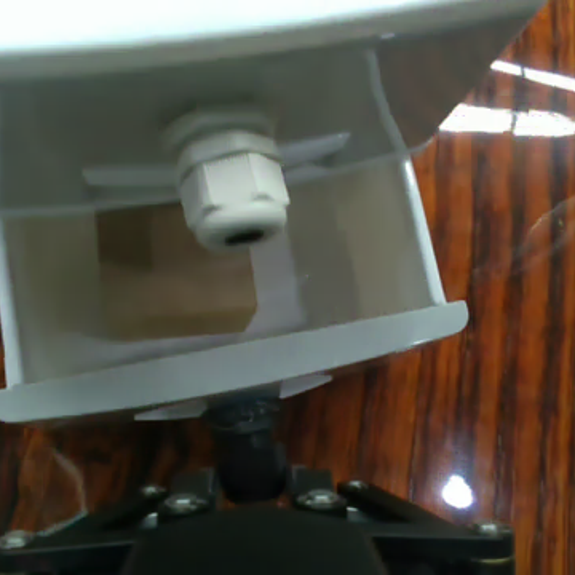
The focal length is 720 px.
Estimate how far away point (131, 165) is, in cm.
23.3
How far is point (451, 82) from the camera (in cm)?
23.4
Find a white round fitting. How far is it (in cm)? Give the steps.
Position in the image: (233, 192)
Edges: (218, 134), (247, 247)
Apparent size = √((247 - 218)² + (247 - 134)²) = 117 px
Actual size ≈ 3.2 cm
Distance from the camera = focal length × actual size / apparent size = 720 × 3.2 / 117 = 19.7 cm
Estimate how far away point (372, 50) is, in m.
0.197
